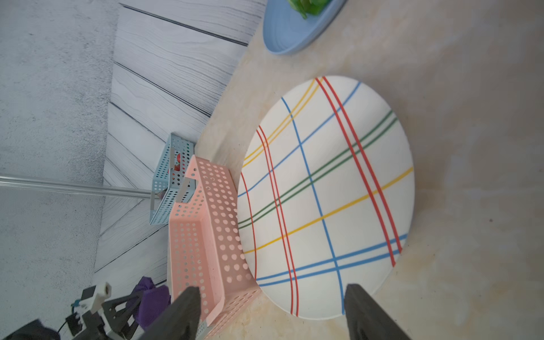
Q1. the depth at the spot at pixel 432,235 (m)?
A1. 0.146 m.

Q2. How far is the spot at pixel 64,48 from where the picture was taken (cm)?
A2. Roughly 40.9 cm from the viewpoint.

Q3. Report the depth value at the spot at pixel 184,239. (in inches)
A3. Roughly 17.7 in.

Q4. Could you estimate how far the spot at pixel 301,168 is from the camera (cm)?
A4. Somewhere near 25.2 cm.

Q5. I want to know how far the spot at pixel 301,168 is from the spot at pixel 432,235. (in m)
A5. roughly 0.144 m

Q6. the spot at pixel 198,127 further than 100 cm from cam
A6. No.

